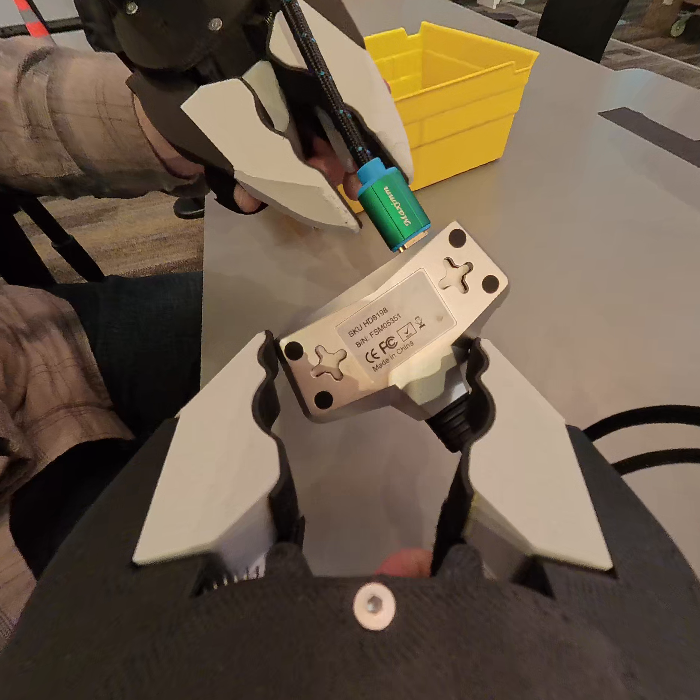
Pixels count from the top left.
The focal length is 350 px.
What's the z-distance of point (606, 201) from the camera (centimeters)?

37.0

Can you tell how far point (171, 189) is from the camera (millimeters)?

307

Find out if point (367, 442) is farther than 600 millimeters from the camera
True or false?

false

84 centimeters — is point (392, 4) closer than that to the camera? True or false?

false

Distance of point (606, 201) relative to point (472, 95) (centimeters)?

18.4

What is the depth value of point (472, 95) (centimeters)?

36.5

